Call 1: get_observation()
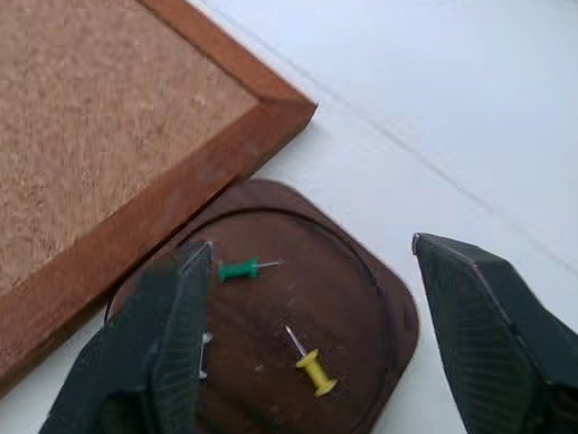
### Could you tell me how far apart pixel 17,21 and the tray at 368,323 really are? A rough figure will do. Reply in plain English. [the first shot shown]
About 180 millimetres.

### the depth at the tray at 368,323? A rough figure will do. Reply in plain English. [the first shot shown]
Its depth is about 154 millimetres.

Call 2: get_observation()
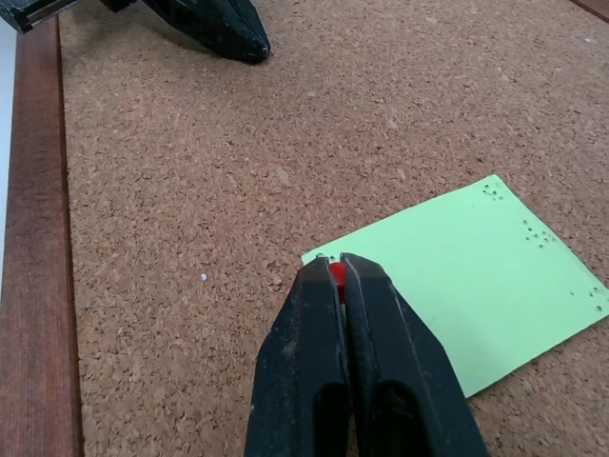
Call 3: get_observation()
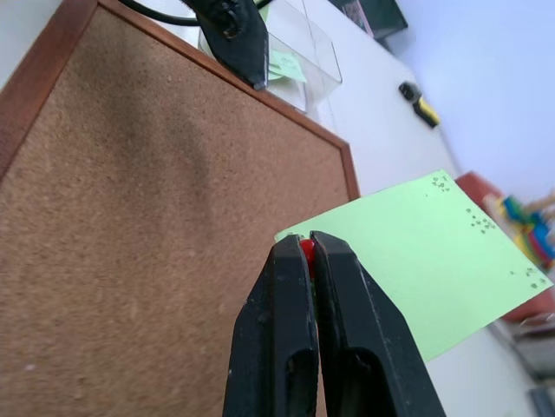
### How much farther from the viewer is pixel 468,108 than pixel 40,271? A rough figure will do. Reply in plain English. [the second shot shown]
Estimated 41 millimetres.

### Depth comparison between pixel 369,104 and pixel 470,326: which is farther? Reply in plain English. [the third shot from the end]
Pixel 369,104 is deeper.

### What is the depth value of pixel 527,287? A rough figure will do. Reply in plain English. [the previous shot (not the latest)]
105 millimetres.

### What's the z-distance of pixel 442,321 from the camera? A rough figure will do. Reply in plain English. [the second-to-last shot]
I'd estimate 100 millimetres.

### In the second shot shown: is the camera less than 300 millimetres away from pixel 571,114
Yes.

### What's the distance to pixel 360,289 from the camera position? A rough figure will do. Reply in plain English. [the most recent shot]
70 millimetres from the camera.

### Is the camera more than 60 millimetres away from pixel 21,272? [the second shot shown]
Yes.

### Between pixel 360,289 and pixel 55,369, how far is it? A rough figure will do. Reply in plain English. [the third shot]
Straight line: 129 millimetres.

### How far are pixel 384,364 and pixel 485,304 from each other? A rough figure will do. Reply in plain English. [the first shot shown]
Close to 84 millimetres.

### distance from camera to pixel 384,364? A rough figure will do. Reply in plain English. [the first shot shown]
Estimated at 148 millimetres.

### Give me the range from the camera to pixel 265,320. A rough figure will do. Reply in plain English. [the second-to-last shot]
I'd estimate 101 millimetres.

